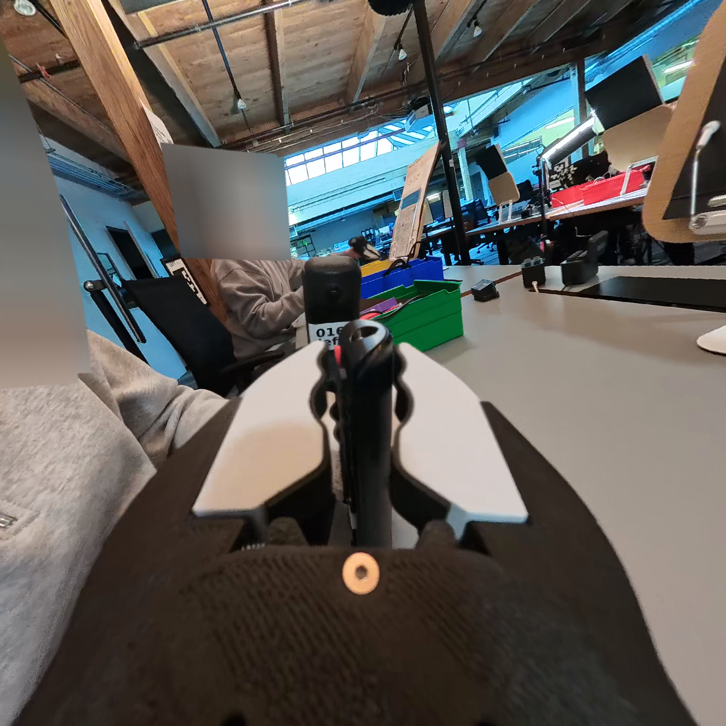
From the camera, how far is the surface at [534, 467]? About 7.4 cm
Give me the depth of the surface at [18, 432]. About 21.6 cm
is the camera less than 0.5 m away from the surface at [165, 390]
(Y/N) Y
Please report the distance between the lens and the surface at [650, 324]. About 42.0 cm
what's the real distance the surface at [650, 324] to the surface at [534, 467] About 50.1 cm
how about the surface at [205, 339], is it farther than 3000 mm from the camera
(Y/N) N
